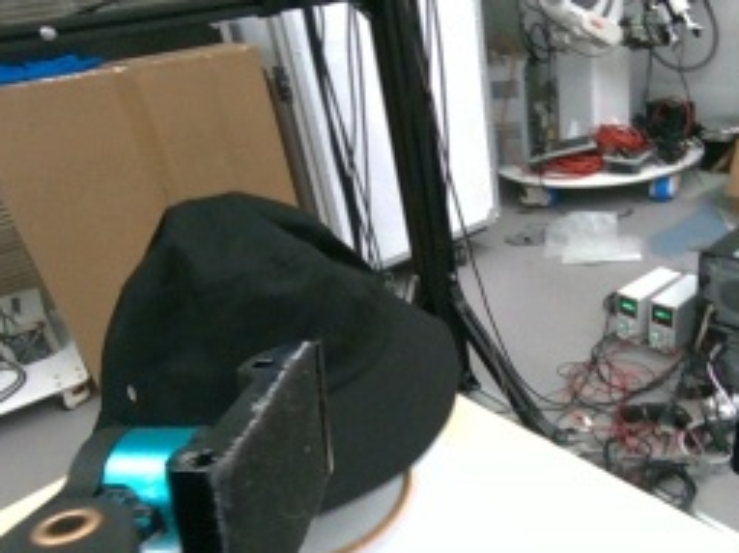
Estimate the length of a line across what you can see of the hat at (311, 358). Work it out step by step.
Actual size ~ 21.7 cm
Edges: (124, 292), (449, 408)
Apparent size = sqrt((449 - 124)**2 + (408 - 292)**2) = 345 px
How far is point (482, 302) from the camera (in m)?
2.177
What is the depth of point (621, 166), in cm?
279.8
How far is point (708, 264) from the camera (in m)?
1.494
